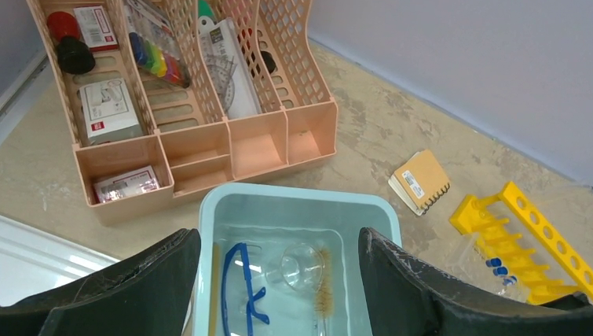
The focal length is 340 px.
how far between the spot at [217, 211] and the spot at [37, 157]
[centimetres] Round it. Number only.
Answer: 25
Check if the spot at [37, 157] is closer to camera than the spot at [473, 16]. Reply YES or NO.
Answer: YES
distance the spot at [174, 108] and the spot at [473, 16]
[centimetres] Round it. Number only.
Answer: 48
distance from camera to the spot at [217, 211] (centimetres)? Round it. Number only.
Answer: 33
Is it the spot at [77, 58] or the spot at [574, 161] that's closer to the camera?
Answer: spot at [77, 58]
